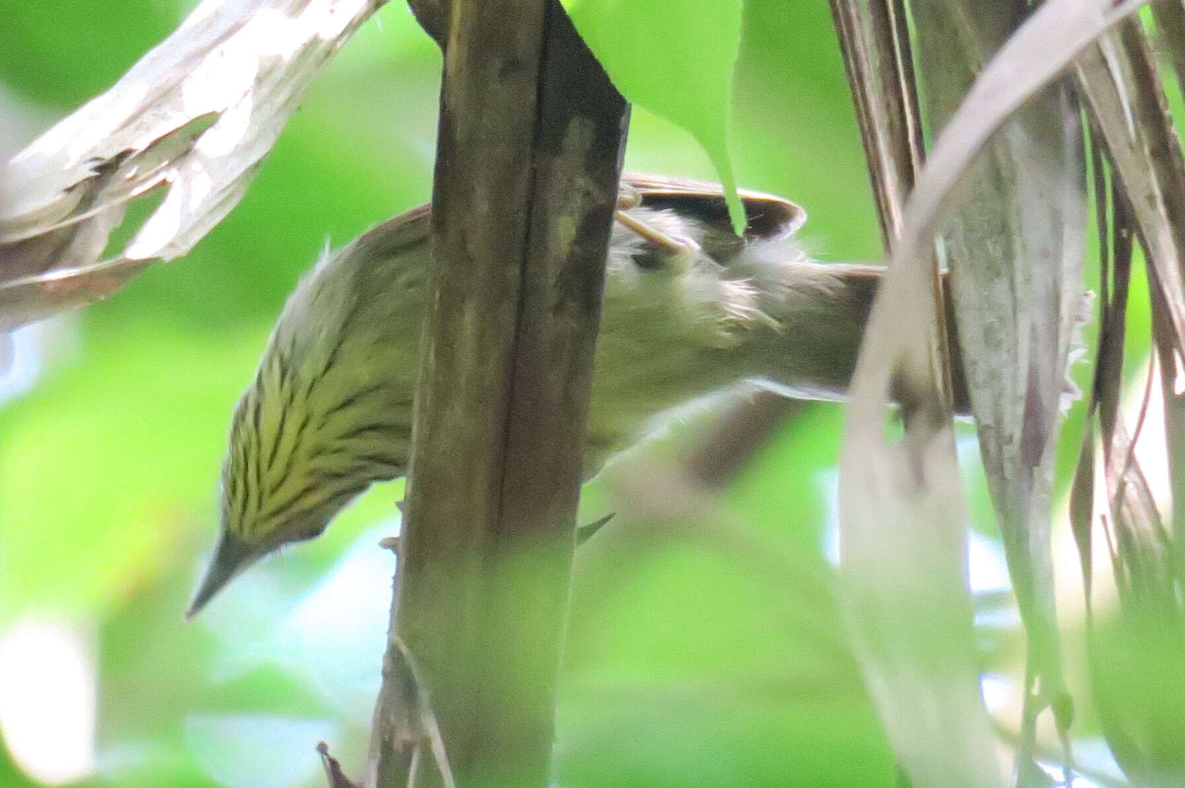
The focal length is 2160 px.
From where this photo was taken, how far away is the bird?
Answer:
around 0.282 m
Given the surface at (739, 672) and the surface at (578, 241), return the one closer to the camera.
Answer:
the surface at (739, 672)
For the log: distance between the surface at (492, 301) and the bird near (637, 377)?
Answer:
around 0.092 m
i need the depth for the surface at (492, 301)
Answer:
around 0.192 m
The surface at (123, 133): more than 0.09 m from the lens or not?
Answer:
yes
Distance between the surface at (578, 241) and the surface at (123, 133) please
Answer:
around 0.041 m
